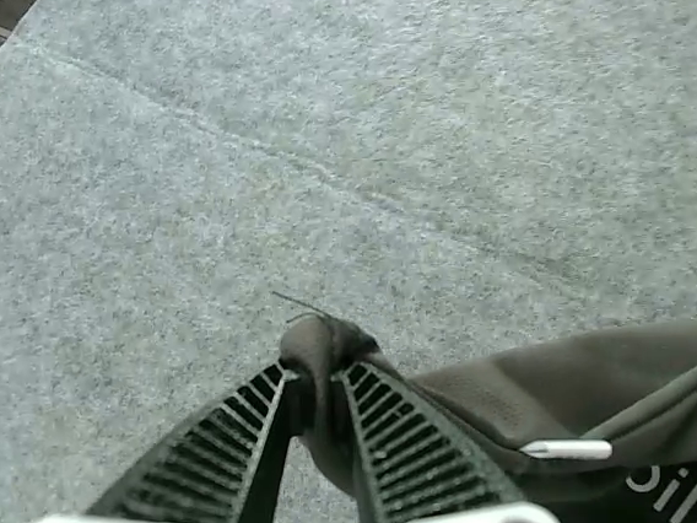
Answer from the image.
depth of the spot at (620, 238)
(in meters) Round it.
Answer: From the lens, the spot at (620, 238) is about 0.23 m away.
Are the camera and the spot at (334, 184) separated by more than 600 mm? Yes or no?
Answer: No.
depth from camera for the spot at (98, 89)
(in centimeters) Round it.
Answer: In this image, the depth of the spot at (98, 89) is roughly 32 cm.
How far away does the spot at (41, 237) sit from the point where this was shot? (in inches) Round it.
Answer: From the lens, the spot at (41, 237) is about 11 in away.
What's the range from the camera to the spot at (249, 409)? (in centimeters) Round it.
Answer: The range from the camera to the spot at (249, 409) is 11 cm.
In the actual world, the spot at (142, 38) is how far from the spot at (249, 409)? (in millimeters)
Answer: In the real scene, the spot at (142, 38) and the spot at (249, 409) are separated by 289 mm, point to point.
